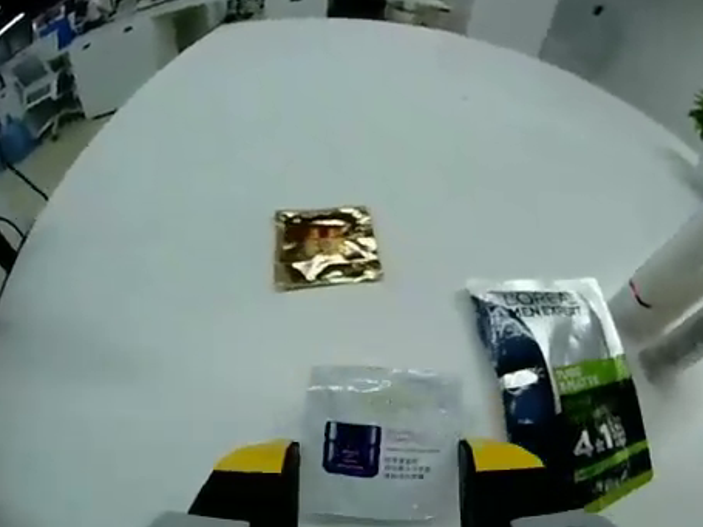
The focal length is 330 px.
Tell me the distance from the viewpoint to the crinkled gold foil sachet at x=325, y=246. (Unit: centimeters)
Answer:
20.4 centimetres
Camera-to-surface at x=539, y=144 range? (Unit: centimeters)
Answer:
33.8 centimetres
How far apart are the dark blue square label at x=351, y=450 and the round white table at x=152, y=232 in real space, point to point? (Unit: centimeters)
Answer:
19.4 centimetres
So how far is the crinkled gold foil sachet at x=325, y=246 from the surface at x=566, y=312? (Unit: centimeters)
Answer:
16.6 centimetres
The dark blue square label at x=351, y=450 — depth? (Unit: centimeters)
Answer:
12.2 centimetres
Depth reading at the round white table at x=152, y=232? (Unit: centimeters)
Answer:
20.4 centimetres
How far does the camera sit from the surface at x=331, y=197? (Unit: centimeters)
Answer:
23.3 centimetres
Quick one: depth of the surface at x=615, y=255? (Unit: centimeters)
Answer:
23.3 centimetres
